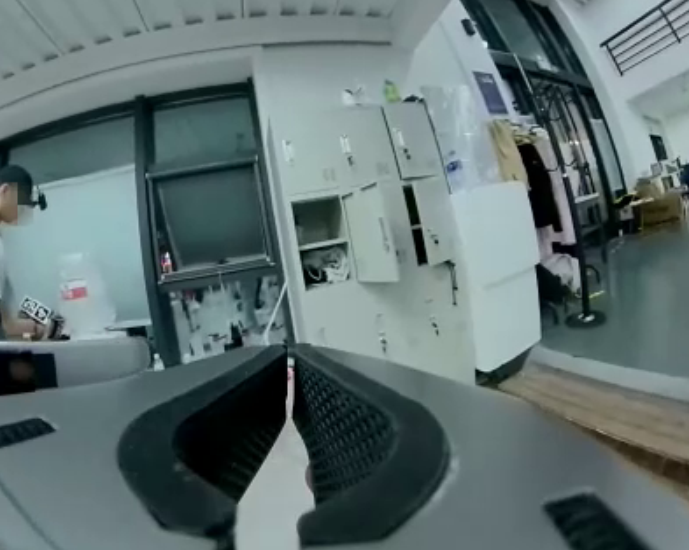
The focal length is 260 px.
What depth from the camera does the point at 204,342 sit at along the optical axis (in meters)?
1.96

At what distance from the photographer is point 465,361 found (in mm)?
1494

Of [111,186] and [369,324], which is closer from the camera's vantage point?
[369,324]

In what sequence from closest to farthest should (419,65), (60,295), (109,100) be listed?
1. (60,295)
2. (109,100)
3. (419,65)

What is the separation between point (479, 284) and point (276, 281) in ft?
4.66

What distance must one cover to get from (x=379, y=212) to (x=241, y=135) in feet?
4.88

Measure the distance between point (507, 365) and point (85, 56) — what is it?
3620mm

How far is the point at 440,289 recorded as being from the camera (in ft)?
4.63

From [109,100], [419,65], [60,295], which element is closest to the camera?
[60,295]

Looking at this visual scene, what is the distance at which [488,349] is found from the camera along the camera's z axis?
145.7 cm

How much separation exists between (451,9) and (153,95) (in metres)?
3.20

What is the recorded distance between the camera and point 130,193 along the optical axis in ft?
4.91

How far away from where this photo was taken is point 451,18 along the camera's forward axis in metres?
1.98

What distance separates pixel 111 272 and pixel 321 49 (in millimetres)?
2381

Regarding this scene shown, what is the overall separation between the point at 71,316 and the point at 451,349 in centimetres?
198.9

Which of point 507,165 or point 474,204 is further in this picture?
point 507,165

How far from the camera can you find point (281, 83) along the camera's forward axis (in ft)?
4.93

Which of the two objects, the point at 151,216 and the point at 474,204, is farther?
the point at 151,216

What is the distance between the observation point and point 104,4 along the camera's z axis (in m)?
0.66

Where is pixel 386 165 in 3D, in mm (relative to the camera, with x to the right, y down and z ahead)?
(230, -548, 1287)

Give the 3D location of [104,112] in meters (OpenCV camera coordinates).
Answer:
(-1.927, -1.253, 1.323)

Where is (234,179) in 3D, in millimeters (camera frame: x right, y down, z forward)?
(-830, -713, 1794)

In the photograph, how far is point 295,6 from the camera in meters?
1.30
